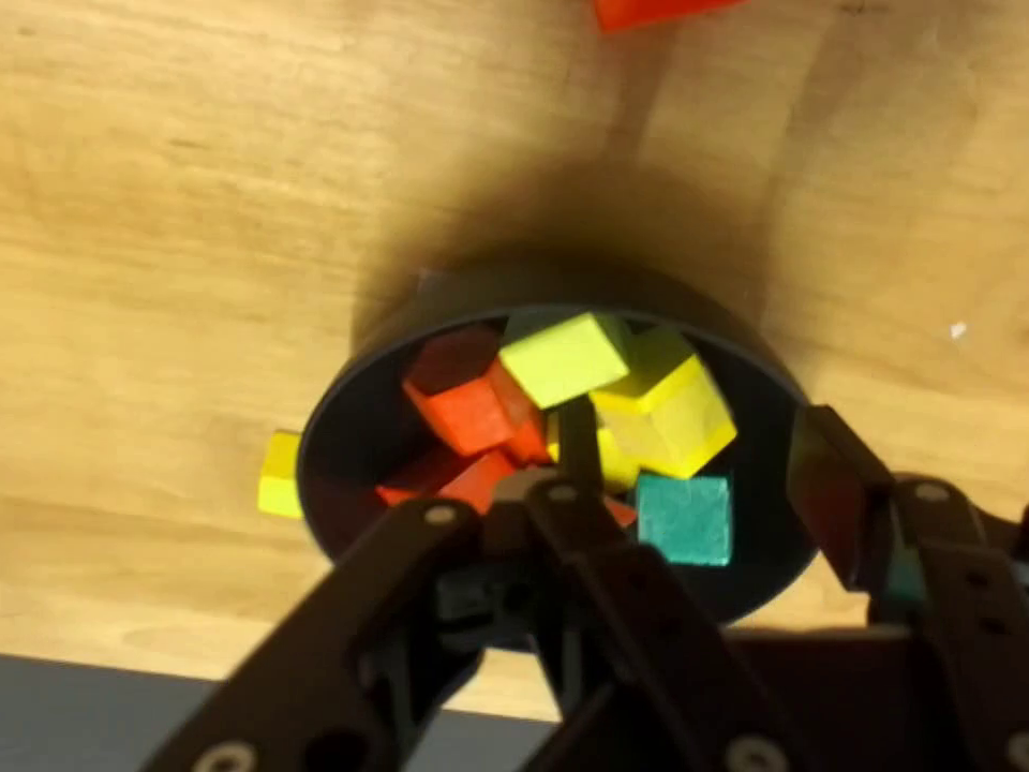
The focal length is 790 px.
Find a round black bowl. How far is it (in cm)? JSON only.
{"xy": [364, 430], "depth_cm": 26.7}
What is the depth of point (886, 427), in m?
0.313
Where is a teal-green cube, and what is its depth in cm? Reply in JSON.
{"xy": [684, 505], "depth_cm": 27.9}
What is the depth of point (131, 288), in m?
0.275
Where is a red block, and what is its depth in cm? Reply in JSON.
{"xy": [474, 405], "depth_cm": 25.6}
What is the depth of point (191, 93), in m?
0.228
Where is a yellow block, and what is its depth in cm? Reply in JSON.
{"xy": [660, 409], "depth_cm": 25.2}
